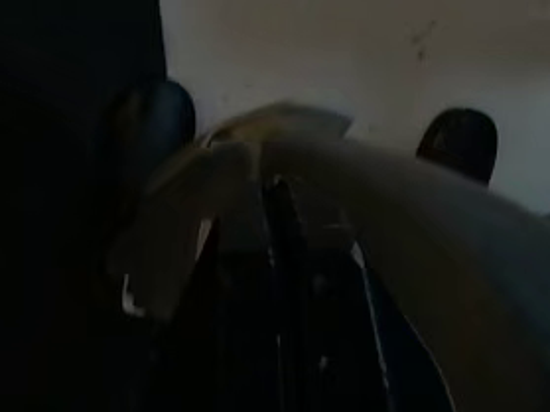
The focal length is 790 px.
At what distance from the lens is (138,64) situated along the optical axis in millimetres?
580

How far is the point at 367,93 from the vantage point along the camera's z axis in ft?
2.078

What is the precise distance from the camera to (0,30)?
1.790 feet

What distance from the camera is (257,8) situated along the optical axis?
1.960 ft

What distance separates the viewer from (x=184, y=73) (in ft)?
1.959

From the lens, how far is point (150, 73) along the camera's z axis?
0.585 metres

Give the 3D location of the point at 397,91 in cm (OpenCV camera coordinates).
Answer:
(9.8, -9.3, 63.9)

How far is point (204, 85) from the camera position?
1.978 ft

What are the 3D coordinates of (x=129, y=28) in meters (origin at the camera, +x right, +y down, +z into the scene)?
(-0.108, -0.132, 0.573)

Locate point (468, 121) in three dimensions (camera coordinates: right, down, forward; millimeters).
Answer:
(159, -71, 661)

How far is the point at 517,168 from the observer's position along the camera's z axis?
2.230 feet

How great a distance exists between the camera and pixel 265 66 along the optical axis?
1.999ft
